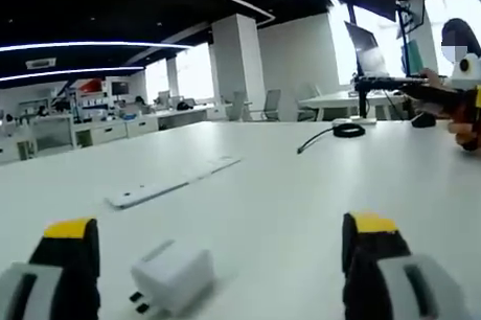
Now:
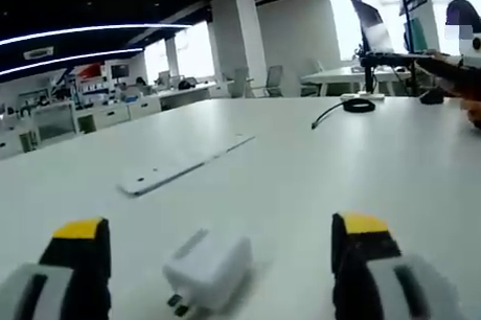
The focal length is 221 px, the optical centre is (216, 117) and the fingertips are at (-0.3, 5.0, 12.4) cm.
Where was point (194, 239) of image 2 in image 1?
[162, 247]
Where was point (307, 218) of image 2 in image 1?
[285, 240]
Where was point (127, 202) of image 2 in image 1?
[112, 213]
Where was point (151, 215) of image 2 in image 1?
[133, 227]
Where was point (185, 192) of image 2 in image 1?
[167, 208]
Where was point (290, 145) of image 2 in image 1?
[277, 169]
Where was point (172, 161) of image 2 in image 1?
[159, 179]
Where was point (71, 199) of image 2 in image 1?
[62, 207]
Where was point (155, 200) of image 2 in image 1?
[139, 214]
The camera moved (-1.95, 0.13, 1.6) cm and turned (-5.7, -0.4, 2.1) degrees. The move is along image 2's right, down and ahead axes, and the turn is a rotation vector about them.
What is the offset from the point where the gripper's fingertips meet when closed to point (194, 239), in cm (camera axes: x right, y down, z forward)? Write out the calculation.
Same point in image 1: (162, 247)
Lens distortion: too large to triangulate
Estimated depth ≈ 12.1 cm
Right of the camera ≈ -1.3 cm
Down from the camera ≈ 7.5 cm
Offset = (right, down, depth) - fingertips = (-1.3, 7.5, 12.1) - (-0.3, 5.0, 12.4) = (-1.0, 2.5, -0.3) cm
If I closed now, would that point be between the fingertips? no
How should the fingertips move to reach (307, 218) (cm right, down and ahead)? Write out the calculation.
Same point in image 1: (285, 240)
Lens distortion: too large to triangulate
Estimated depth ≈ 17.3 cm
Right of the camera ≈ 8.3 cm
Down from the camera ≈ 9.1 cm
Offset = (right, down, depth) - fingertips = (8.3, 9.1, 17.3) - (-0.3, 5.0, 12.4) = (8.6, 4.1, 4.9) cm
If I closed now, would that point be between the fingertips? no
